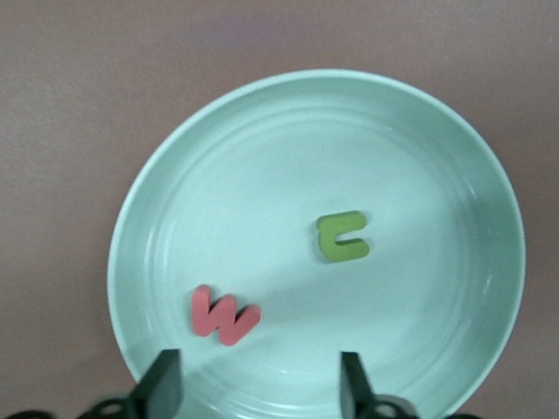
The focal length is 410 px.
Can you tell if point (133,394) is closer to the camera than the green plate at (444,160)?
Yes
